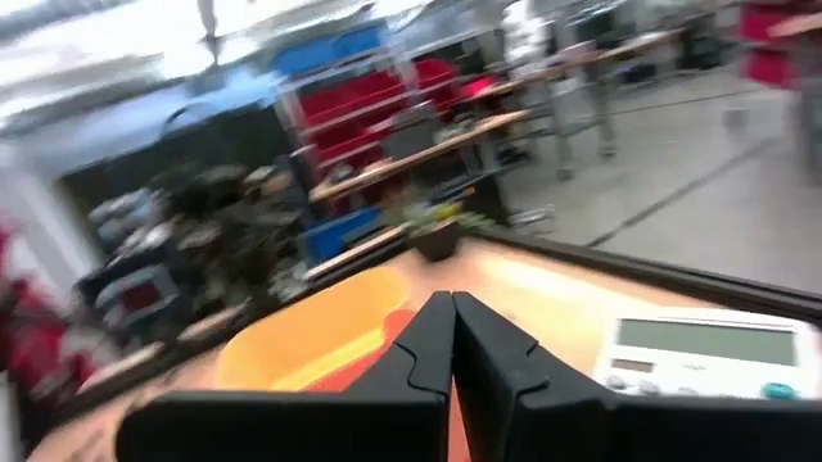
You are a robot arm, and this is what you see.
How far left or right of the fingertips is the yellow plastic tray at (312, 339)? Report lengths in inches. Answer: left: 5.2
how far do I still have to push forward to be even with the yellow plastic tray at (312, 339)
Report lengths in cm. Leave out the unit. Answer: 32.8
